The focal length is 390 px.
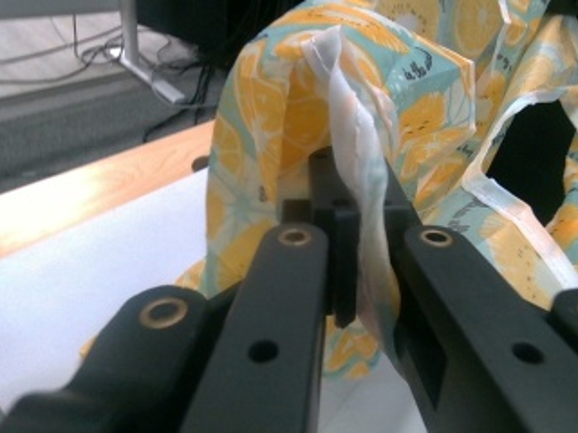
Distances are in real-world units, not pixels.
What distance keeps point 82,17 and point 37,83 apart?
60.9cm

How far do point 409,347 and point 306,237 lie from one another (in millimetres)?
30

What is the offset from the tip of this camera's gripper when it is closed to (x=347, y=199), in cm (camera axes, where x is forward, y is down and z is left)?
(-1.6, 0.1, -0.1)

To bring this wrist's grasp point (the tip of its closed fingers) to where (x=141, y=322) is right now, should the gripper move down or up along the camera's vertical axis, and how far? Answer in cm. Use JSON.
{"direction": "down", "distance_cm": 2.1}

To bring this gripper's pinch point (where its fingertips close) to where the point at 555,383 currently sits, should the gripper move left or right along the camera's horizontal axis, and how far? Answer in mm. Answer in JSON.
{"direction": "right", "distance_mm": 21}

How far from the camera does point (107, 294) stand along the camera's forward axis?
35.8 centimetres

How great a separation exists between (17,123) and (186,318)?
5.509 ft

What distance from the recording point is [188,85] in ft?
5.847

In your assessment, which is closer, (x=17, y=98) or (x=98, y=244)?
(x=98, y=244)

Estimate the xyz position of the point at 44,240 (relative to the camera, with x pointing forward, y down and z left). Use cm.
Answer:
(38.5, 2.3, 23.0)

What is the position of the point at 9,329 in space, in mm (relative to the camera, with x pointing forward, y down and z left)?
(321, 89, 218)

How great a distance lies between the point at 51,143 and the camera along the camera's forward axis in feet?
4.558

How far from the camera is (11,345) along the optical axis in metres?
0.312

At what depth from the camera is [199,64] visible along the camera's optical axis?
192.7cm

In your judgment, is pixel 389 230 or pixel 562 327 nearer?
pixel 562 327

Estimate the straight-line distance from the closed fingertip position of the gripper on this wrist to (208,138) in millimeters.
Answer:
500

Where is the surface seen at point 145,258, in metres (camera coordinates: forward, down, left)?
(0.393, 0.042, 0.139)

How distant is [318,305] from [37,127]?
1661 millimetres

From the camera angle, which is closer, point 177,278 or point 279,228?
point 279,228

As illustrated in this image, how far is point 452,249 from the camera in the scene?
7.5cm

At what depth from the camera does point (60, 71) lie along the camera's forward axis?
5.609 ft

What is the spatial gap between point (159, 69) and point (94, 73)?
0.881 ft

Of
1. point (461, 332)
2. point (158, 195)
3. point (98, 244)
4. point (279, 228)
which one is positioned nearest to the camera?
point (461, 332)

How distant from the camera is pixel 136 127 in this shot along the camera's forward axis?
5.107 ft

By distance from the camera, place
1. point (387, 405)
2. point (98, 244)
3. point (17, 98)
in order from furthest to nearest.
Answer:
point (17, 98), point (98, 244), point (387, 405)

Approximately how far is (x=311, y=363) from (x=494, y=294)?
33 millimetres

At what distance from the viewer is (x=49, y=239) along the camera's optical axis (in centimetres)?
38.7
